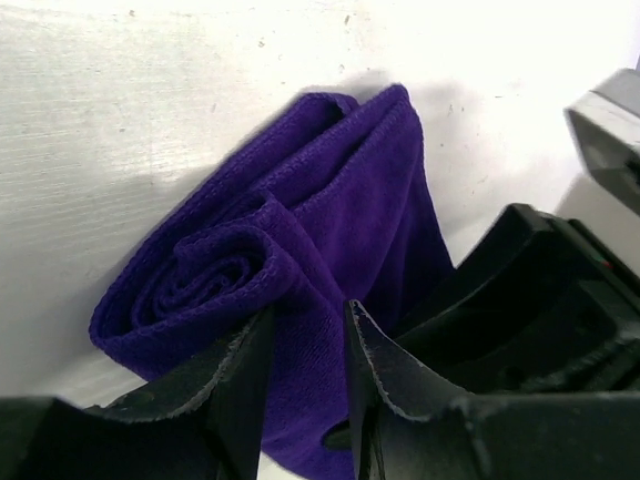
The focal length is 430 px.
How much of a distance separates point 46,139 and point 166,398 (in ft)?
0.266

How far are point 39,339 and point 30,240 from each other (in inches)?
1.23

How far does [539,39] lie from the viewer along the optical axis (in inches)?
11.99

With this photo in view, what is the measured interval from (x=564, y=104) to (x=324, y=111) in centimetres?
31.3

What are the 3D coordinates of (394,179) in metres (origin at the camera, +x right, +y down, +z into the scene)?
(0.033, -0.027, 0.189)

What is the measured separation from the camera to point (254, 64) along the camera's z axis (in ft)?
0.490

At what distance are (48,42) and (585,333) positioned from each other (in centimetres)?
17.8

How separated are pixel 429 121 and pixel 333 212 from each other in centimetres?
10.3

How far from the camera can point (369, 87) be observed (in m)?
0.194

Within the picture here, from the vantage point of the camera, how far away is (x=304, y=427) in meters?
0.169

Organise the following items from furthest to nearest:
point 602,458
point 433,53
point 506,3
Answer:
point 506,3, point 433,53, point 602,458

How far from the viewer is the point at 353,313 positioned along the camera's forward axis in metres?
0.127

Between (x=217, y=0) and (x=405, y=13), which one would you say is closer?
(x=217, y=0)

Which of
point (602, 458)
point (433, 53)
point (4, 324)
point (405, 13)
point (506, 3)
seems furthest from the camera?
point (506, 3)

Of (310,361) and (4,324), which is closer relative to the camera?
(4,324)

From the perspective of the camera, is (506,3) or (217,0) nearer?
(217,0)

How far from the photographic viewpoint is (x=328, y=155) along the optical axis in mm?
164

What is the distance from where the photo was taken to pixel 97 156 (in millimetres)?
124

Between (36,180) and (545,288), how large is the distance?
0.589ft

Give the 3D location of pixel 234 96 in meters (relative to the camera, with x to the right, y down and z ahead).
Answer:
(-0.029, -0.049, 0.148)

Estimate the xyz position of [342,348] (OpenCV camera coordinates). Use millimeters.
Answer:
(8, 41, 163)

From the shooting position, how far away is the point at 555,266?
0.553ft

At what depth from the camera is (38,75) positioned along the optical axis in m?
0.108
